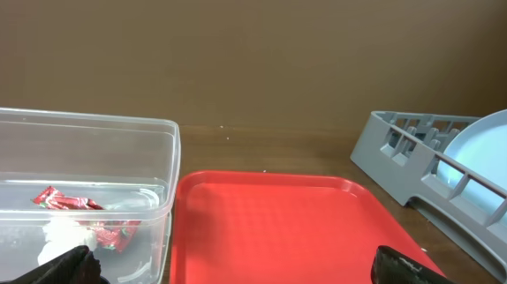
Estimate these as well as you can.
Prompt: In the photo, does the red candy wrapper at pixel 114,237 appear to the left of the hand?
Response: yes

Prompt: Question for the scene: gripper goes 20 cm ahead in its facing direction — is the red candy wrapper at pixel 114,237 still beyond it?
Response: no

